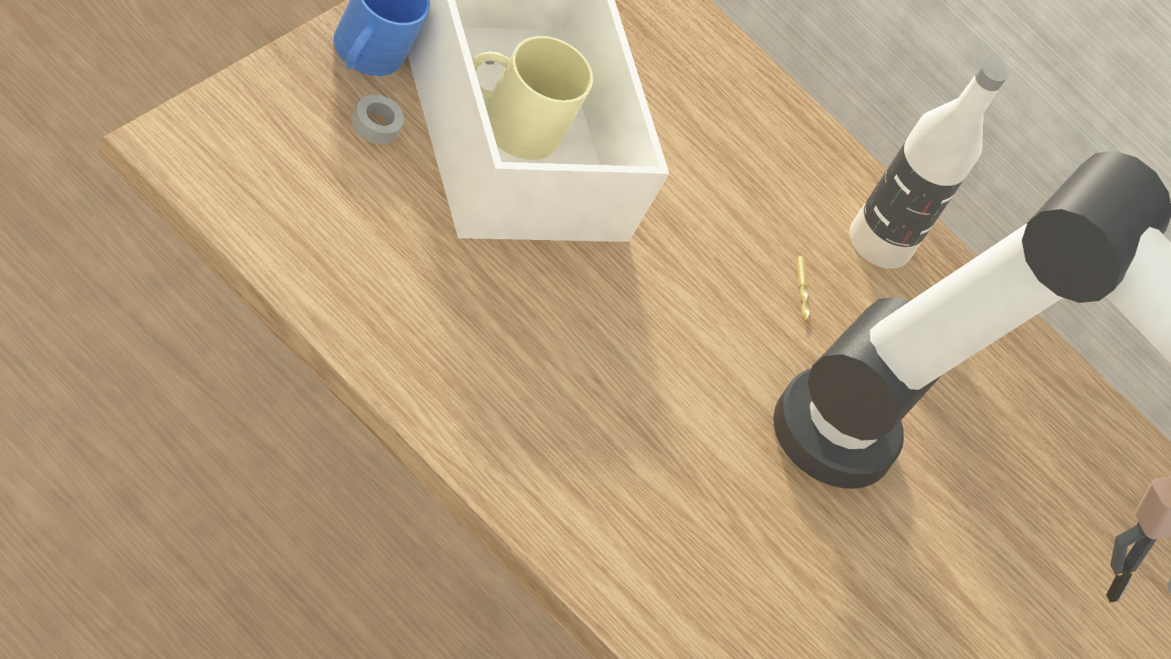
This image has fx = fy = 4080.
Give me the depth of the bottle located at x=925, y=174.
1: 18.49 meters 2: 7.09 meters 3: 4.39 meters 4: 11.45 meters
3
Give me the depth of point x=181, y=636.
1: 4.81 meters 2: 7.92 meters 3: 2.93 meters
1
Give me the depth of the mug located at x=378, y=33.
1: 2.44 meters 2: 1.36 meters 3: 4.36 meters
3
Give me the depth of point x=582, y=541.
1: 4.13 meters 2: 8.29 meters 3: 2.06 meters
1
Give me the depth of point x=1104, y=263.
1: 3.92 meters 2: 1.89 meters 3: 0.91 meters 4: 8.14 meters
1
